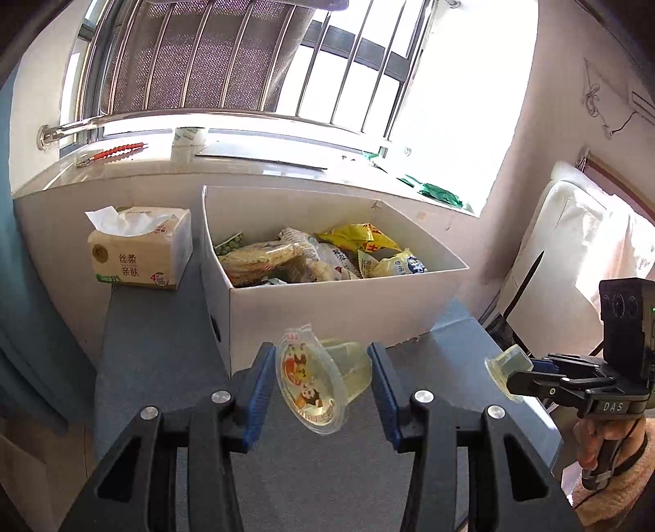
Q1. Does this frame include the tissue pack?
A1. Yes.

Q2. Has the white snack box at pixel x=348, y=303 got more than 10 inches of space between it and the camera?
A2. No.

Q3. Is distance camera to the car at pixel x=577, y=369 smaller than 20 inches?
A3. I can't see the car here.

